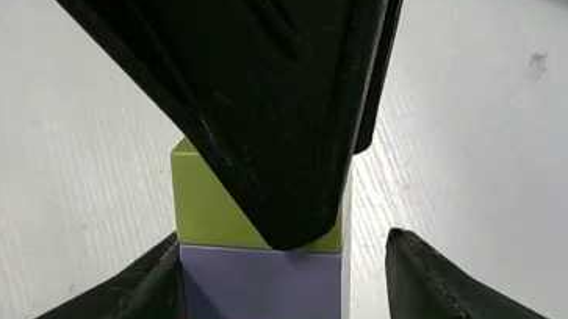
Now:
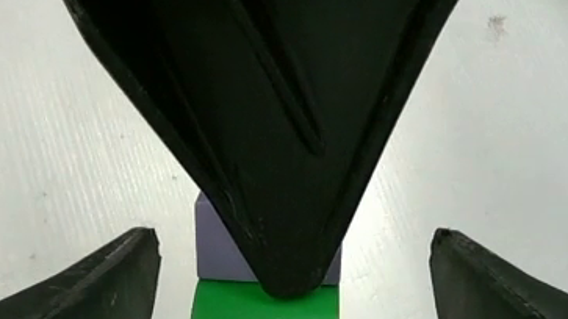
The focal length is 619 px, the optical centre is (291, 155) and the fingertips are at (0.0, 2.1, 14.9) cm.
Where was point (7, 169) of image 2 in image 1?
[49, 201]
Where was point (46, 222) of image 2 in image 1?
[85, 253]
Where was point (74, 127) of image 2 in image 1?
[115, 161]
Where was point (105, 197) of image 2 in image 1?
[143, 230]
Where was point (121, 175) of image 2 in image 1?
[159, 209]
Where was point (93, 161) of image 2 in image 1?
[132, 195]
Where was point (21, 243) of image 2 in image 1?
[60, 273]
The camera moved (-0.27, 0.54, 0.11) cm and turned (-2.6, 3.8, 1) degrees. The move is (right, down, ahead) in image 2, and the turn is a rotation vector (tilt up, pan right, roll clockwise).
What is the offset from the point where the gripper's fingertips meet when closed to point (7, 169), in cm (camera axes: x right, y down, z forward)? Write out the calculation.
Match in image 1: (49, 201)
Lens distortion: small
Without the rotation = (49, 201) rotated by (2.6, -3.8, -1) degrees = (2, 178)
Shift in y = 178 − 169 = 9 px, too small to triangulate
Estimated depth ≈ 34.9 cm
Right of the camera ≈ -16.2 cm
Down from the camera ≈ 0.8 cm
Offset = (right, down, depth) − fingertips = (-16.2, 0.8, 34.9) − (0.0, 2.1, 14.9) = (-16.2, -1.3, 20.0) cm
Would the fingertips close on that exact spot? no
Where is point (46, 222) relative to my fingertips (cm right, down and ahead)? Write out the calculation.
Match in image 1: (85, 253)
Lens distortion: small
Without the rotation = (85, 253) rotated by (2.6, -3.8, -1) degrees = (41, 230)
Shift in y = 230 − 222 = 8 px, too small to triangulate
Estimated depth ≈ 34.4 cm
Right of the camera = (x − centre x) × depth ÷ focal length = (46 − 291) × 34.4 ÷ 619 = -13.6 cm
Down from the camera = (y − centre y) × depth ÷ focal length = (222 − 155) × 34.4 ÷ 619 = 3.7 cm
Offset = (right, down, depth) − fingertips = (-13.6, 3.7, 34.4) − (0.0, 2.1, 14.9) = (-13.6, 1.6, 19.5) cm
Would the fingertips close on that exact spot? no
